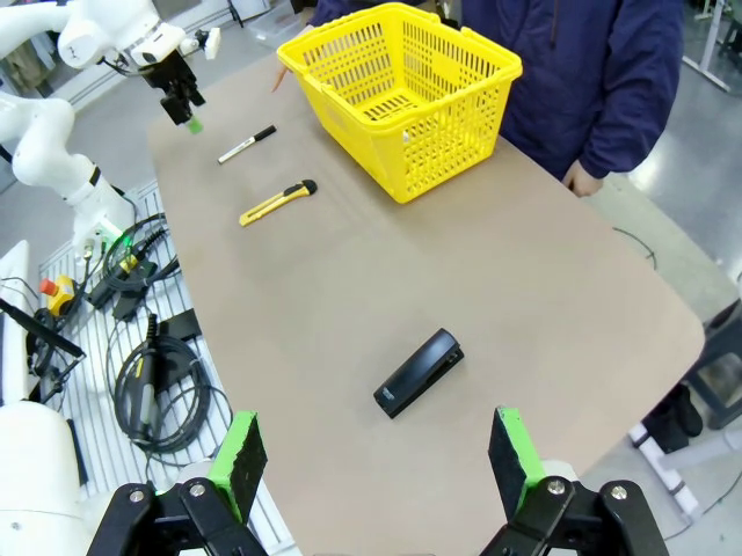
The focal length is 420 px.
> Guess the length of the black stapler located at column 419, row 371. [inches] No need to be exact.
4 inches
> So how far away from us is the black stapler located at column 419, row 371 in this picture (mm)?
459 millimetres
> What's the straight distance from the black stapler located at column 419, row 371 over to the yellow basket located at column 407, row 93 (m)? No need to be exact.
0.59 metres
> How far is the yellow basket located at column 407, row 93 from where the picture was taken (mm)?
786 millimetres
